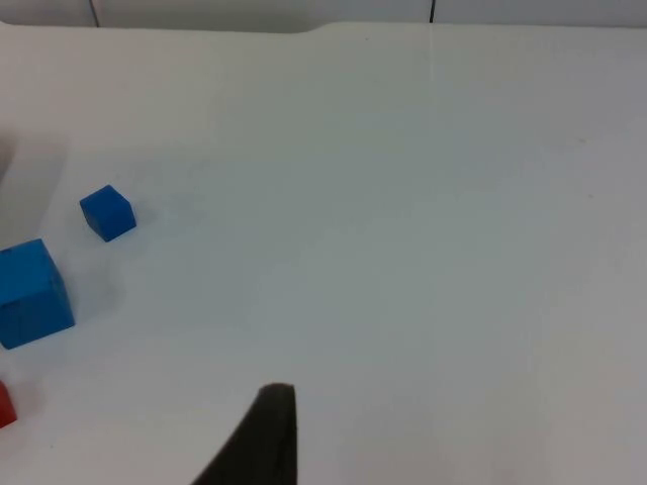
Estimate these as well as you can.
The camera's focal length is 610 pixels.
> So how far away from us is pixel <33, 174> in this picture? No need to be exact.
57 centimeters.
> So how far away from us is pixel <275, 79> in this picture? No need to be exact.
66 centimeters.
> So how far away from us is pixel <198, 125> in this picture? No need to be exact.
61 centimeters.
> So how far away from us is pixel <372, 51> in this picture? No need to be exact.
69 centimeters.
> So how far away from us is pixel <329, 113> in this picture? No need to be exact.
62 centimeters.
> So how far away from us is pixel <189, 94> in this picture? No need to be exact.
64 centimeters.
